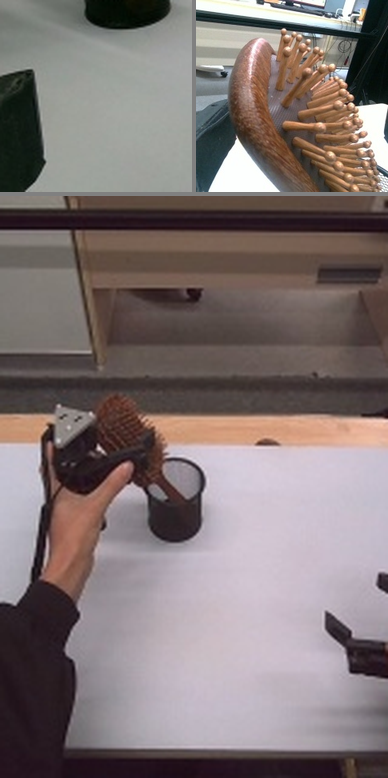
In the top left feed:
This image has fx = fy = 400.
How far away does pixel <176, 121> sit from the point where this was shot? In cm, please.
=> 24.9 centimetres
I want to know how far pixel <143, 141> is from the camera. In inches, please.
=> 9.5 inches
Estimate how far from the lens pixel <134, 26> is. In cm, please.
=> 35.4 centimetres
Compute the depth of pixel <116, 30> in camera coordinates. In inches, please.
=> 14.1 inches
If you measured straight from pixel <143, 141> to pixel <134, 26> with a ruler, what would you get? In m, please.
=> 0.145 metres
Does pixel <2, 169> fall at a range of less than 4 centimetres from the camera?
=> nope
